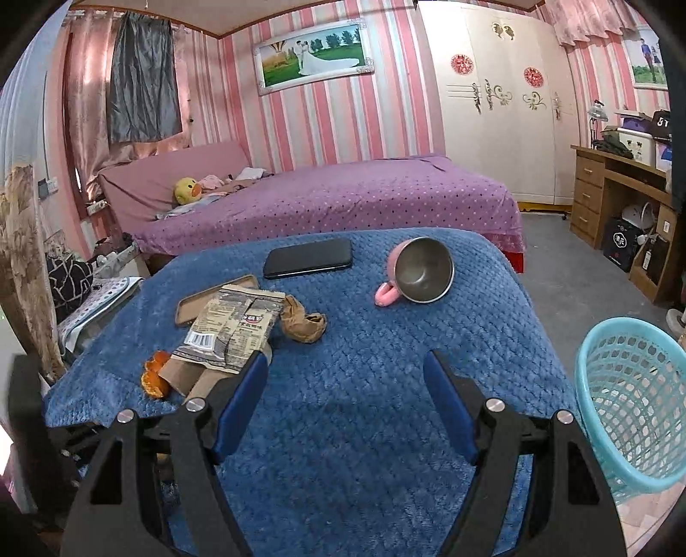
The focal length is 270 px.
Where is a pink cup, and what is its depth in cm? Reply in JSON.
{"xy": [420, 269], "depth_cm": 32.4}
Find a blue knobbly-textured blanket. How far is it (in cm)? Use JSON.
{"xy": [344, 463], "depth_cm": 16.3}
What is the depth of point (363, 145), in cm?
261.6
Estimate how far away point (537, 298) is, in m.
1.020
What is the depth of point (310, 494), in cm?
14.3
